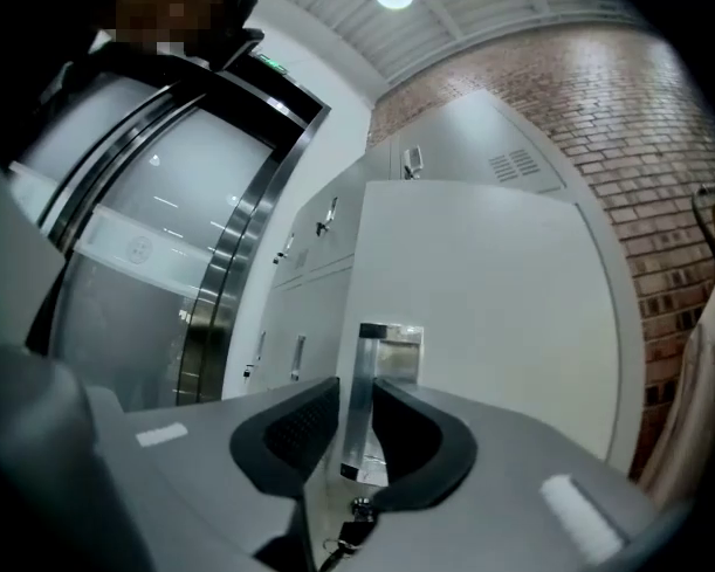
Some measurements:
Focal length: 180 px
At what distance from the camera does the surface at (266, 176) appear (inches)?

About 37.3in.

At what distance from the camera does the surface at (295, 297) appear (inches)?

About 19.2in.

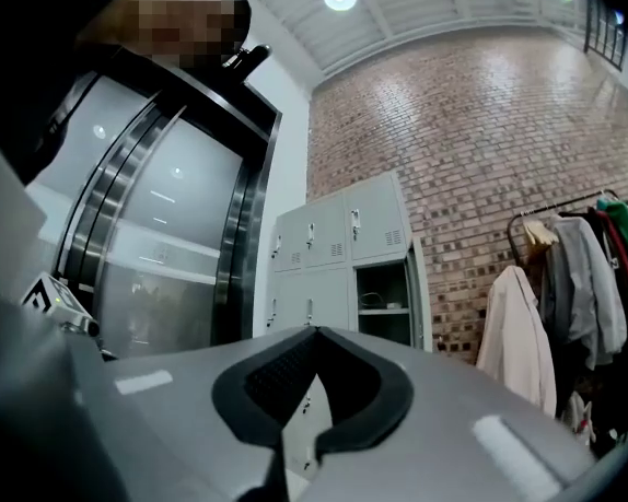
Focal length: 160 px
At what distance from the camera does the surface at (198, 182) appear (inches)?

About 40.0in.

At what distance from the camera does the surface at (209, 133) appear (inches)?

About 43.1in.

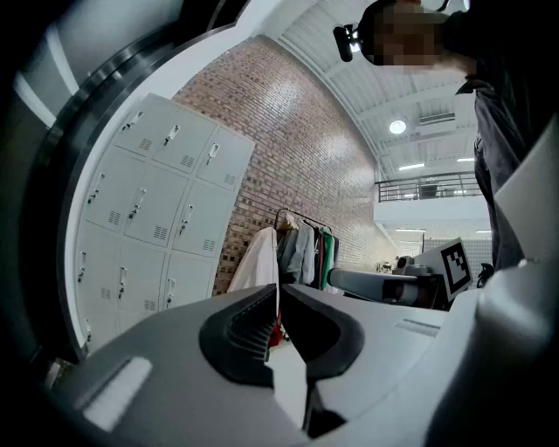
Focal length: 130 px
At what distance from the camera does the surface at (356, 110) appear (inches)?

About 118.7in.

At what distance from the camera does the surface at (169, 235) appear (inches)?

About 24.3in.

